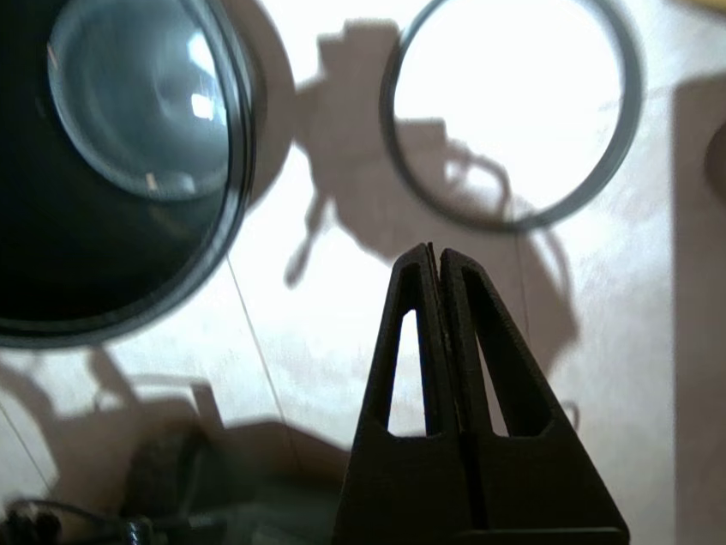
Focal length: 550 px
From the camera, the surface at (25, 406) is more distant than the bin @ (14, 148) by 7.7 inches.
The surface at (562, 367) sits 25.2 inches from the camera.
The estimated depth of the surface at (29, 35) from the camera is 18.7 inches.
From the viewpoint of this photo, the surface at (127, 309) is 13.1 inches away.
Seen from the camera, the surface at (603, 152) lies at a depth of 22.2 inches.
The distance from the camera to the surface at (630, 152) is 22.2 inches.
